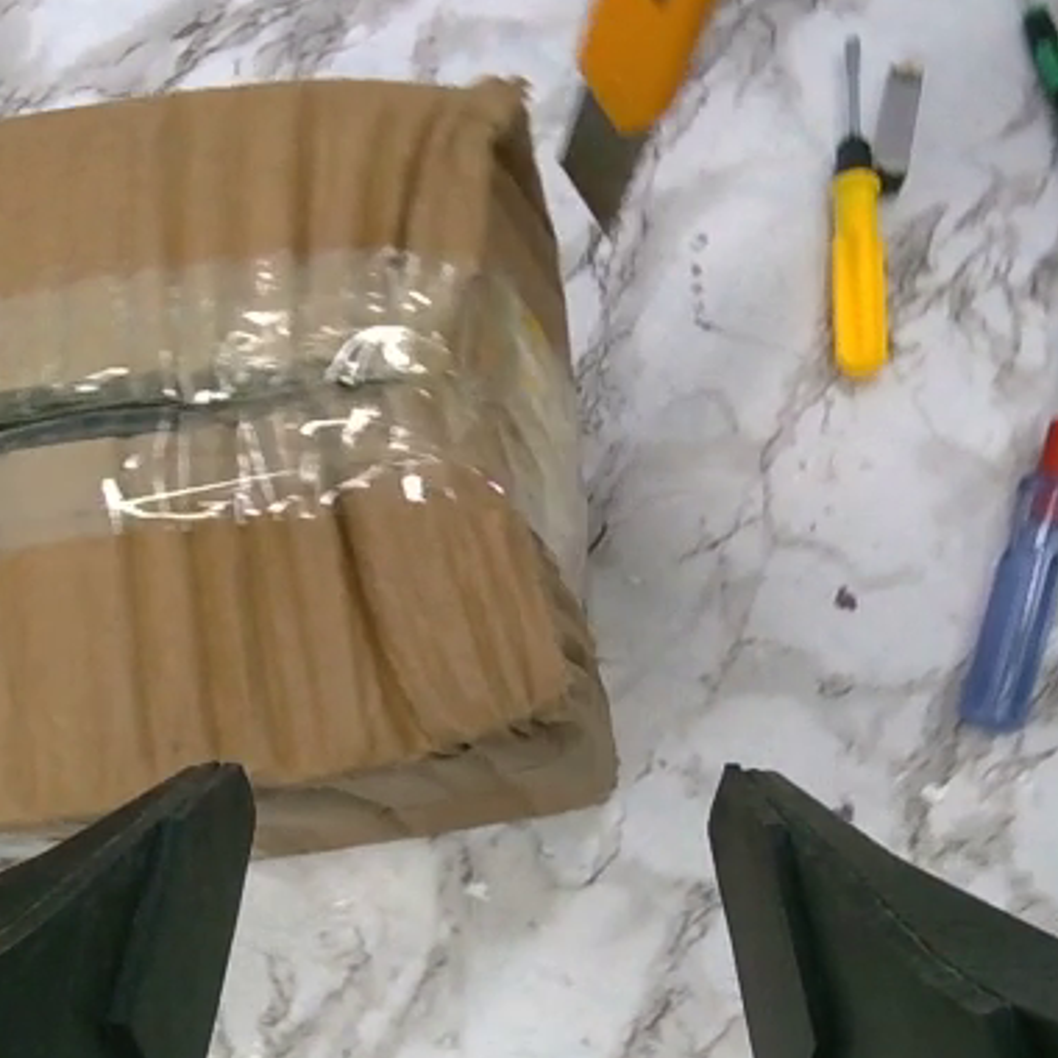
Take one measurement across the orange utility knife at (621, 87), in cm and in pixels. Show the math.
Real size: about 1.8 cm
Edges: (584, 75), (668, 104)
Size in the image = sqrt((668 - 584)^2 + (104 - 75)^2) = 89 px
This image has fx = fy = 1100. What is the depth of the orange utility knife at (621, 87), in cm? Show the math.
Depth = focal length * real size / size in the image = 1100 * 1.8 / 89 = 22.2 cm
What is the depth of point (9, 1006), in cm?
8.1
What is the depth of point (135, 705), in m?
0.19
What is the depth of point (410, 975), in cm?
38.3
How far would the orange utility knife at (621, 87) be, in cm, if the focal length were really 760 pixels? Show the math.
Depth = focal length * real size / size in the image = 760 * 1.8 / 89 = 15.4 cm
